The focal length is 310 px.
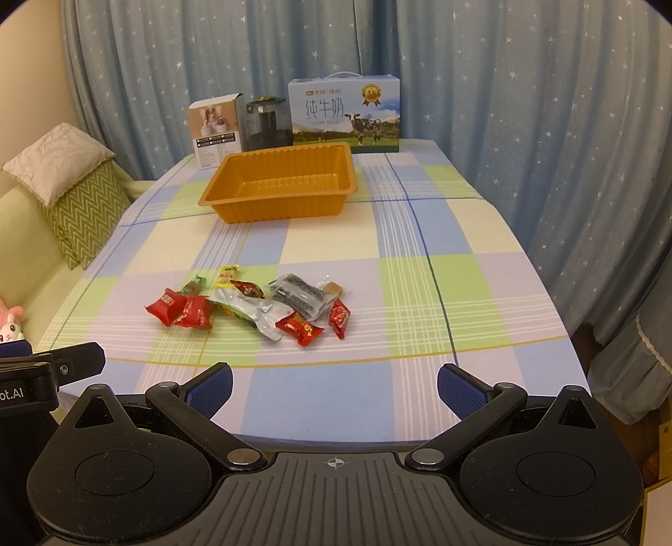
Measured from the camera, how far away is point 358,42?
68.8cm

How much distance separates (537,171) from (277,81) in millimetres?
931

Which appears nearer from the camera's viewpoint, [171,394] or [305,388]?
[171,394]

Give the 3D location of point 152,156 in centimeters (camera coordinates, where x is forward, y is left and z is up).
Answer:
(123.9, 88.1, 64.6)

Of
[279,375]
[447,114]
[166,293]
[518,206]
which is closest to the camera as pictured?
[279,375]

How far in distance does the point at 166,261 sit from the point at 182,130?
94.9 cm

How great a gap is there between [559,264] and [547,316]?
3.097 feet

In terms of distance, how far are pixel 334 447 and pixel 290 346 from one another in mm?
128

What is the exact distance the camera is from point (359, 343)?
0.351 m

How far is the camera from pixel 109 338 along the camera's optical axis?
1.198 ft

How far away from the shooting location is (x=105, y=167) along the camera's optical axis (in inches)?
42.51

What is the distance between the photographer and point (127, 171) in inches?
52.40

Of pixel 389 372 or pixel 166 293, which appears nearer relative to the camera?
pixel 389 372

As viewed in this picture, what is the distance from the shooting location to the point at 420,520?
0.040m

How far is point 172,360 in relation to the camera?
13.43 inches

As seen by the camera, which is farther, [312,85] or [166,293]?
[312,85]

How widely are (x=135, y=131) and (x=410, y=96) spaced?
1280 mm

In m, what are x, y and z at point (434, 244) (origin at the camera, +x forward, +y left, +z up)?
(0.474, -0.157, 0.072)

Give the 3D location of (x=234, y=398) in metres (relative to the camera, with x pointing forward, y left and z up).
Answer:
(0.305, 0.105, -0.113)

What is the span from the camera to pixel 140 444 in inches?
2.09

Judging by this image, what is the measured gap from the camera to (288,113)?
717 millimetres

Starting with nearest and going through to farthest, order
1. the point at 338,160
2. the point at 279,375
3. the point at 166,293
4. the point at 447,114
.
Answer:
the point at 279,375 → the point at 166,293 → the point at 338,160 → the point at 447,114

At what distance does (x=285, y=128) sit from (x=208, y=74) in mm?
556
